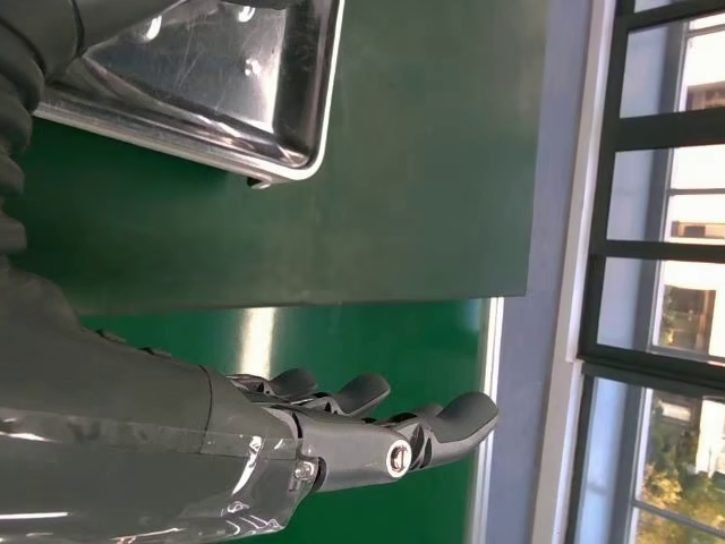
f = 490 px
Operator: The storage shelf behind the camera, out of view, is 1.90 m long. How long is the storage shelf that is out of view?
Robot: 1.90 m
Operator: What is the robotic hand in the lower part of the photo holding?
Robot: Nothing
Operator: What is the true 3D distance from the tray at (210,78) to pixel (109,181)? Reply in plain English.
Robot: Approximately 0.10 metres.
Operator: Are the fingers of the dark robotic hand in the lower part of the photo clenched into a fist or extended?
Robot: Extended
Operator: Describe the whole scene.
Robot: A dark robotic hand and forearm, partly wrapped in clear plastic, reach out beside a dark green surface with a shiny metal container on it. The floor below is a brighter green, and the view appears turned on its side. On the right there is a pale wall and dark-framed windows, with trees and a building outside.
Operator: Range to pixel (713,205)? Reply in plain English.
Robot: 2.56 metres from the camera.
